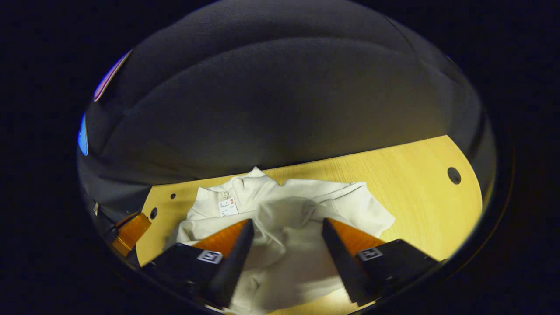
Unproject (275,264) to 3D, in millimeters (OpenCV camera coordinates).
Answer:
(-7, 163, 147)

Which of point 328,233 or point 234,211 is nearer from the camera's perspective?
point 328,233

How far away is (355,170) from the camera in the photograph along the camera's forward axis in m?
0.253

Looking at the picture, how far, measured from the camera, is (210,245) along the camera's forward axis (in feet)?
0.271

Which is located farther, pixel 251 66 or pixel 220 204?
pixel 220 204

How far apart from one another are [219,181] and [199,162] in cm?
8.9

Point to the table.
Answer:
(415,183)

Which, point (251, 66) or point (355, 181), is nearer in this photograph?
point (251, 66)

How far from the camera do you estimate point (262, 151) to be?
0.236 metres

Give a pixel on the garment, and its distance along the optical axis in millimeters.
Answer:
[301, 197], 228 millimeters

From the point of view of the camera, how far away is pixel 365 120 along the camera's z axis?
0.183m

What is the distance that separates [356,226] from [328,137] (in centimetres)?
16.7

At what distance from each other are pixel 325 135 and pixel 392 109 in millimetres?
131

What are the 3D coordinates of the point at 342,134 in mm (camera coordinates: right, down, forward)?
(101, -51, 213)

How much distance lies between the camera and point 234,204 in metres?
0.254

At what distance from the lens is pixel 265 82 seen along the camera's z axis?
12.4 centimetres

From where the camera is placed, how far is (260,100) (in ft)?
0.474

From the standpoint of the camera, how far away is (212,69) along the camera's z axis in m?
0.097

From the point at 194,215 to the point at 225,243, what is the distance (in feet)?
0.721
